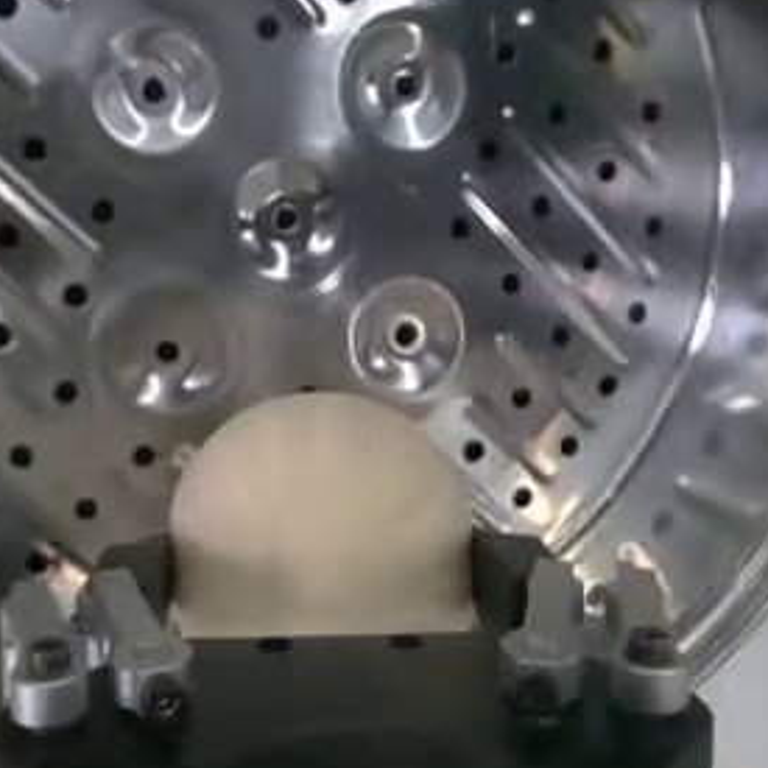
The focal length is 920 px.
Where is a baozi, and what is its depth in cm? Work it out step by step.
Position in the image: (322, 512)
Edges: (171, 513), (470, 513)
Size in the image = 470 − 171 = 299 px
Real size ≈ 7.3 cm
Distance from the camera = focal length × real size ÷ size in the image = 920 × 7.3 ÷ 299 = 22.5 cm
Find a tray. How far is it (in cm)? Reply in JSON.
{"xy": [241, 191], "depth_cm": 25.7}
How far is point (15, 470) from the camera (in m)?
0.263
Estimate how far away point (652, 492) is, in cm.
27.9
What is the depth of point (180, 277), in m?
0.259
